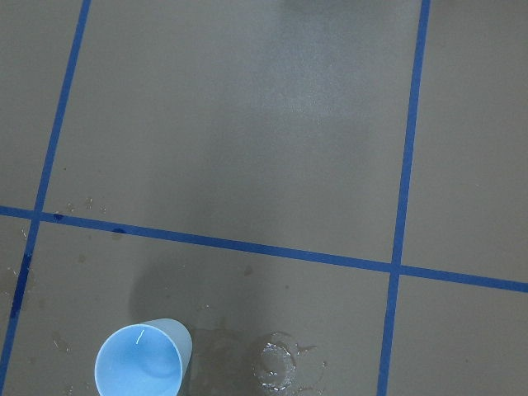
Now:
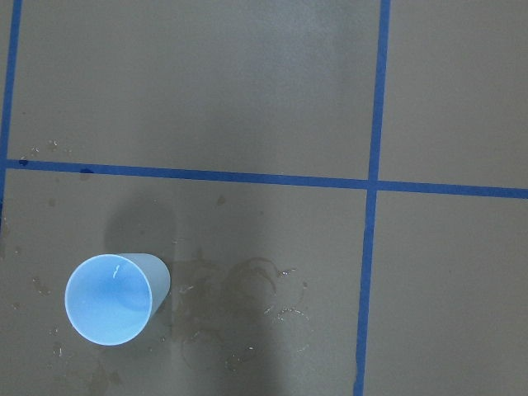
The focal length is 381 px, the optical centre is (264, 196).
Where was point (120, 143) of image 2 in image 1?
[155, 208]
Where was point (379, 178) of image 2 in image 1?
[402, 263]
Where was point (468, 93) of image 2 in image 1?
[489, 189]
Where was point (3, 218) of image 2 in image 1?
[31, 270]
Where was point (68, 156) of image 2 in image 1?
[103, 215]
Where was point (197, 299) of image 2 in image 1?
[216, 369]
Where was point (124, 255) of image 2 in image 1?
[155, 325]
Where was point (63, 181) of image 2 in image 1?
[95, 239]
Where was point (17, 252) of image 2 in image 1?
[40, 306]
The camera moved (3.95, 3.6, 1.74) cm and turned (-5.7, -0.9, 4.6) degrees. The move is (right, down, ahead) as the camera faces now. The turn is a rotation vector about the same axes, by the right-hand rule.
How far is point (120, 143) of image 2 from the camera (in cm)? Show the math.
In image 1: (155, 208)
Lens distortion: small
Without the rotation = (155, 208) rotated by (5.7, 0.9, -4.6) degrees = (161, 179)
Parallax in x = 161 - 120 = 41 px
Pixels from centre = 161 - 264 = -103 px
Depth = (focal length · move right - pixels from centre · move ahead) / parallax = (381 · 3.95 - (-103) · 1.74) / 41 = (1504.95 - (-179.22)) / 41 = 1684.17 / 41 = 41.1 cm
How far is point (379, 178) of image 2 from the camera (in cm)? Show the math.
In image 1: (402, 263)
Lens distortion: small
Without the rotation = (402, 263) rotated by (5.7, 0.9, -4.6) degrees = (411, 213)
Parallax in y = 213 - 178 = 35 px
Pixels from centre = 213 - 196 = 17 px
Depth = (focal length · move down - pixels from centre · move ahead) / parallax = (381 · 3.6 - 17 · 1.74) / 35 = (1371.6 - 29.58) / 35 = 1342.02 / 35 = 38.3 cm
